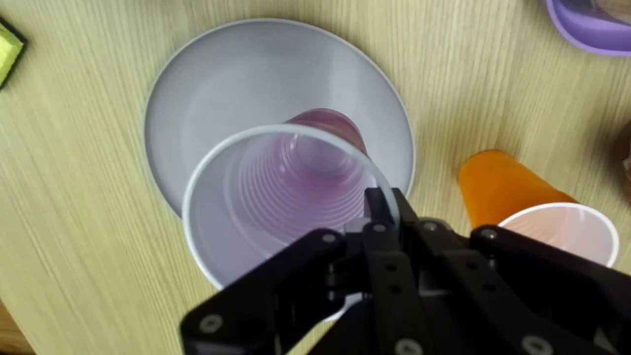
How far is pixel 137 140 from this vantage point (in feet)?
1.227

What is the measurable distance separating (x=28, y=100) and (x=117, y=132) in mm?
91

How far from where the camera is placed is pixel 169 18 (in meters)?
0.315

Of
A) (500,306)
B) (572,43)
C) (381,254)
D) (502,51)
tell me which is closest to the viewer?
(500,306)

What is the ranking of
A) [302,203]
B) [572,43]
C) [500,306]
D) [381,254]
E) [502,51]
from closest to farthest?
[500,306]
[381,254]
[302,203]
[572,43]
[502,51]

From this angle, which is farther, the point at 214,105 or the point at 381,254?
the point at 214,105

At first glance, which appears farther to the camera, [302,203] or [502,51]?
[502,51]

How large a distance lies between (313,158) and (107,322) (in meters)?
0.460

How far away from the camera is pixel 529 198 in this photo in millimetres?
256

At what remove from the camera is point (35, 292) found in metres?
0.500

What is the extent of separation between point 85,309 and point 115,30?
1.299 ft

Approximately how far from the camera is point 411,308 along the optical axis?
0.271 ft

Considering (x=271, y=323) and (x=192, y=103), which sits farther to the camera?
(x=192, y=103)

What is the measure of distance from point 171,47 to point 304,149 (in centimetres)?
17.6

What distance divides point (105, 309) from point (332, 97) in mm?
440

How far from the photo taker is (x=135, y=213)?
16.56 inches

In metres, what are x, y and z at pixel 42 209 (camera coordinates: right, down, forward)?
(-0.326, 0.037, 0.428)

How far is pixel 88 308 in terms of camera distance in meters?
0.507

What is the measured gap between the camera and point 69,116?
368 mm

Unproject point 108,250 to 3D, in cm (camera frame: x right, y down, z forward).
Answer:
(-26.2, 9.1, 45.2)

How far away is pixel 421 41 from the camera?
11.97 inches

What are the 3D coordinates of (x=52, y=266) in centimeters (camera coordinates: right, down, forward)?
(-34.6, 11.6, 47.3)

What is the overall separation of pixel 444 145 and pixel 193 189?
0.868 feet
